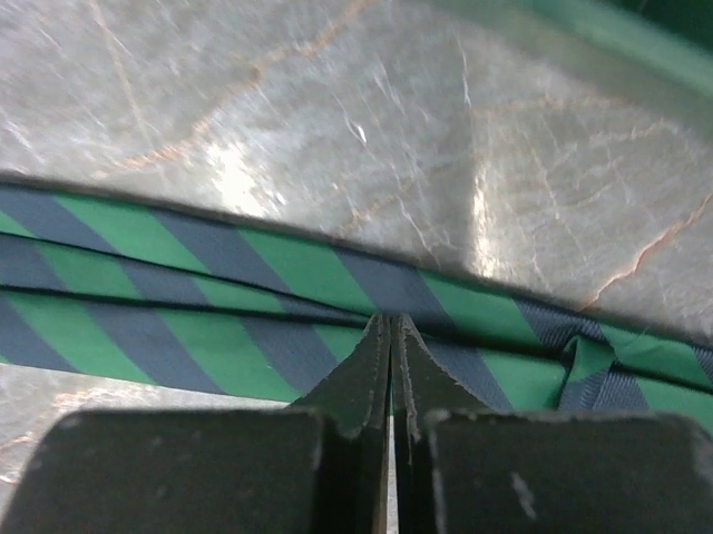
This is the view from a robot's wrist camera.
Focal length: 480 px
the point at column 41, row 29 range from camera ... 0.16 m
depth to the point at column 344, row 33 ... 0.15 m
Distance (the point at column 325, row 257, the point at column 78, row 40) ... 0.11 m
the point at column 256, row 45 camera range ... 0.16 m
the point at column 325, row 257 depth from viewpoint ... 0.17 m
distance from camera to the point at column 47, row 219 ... 0.18 m
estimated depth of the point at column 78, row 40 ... 0.16 m
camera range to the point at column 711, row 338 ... 0.17 m
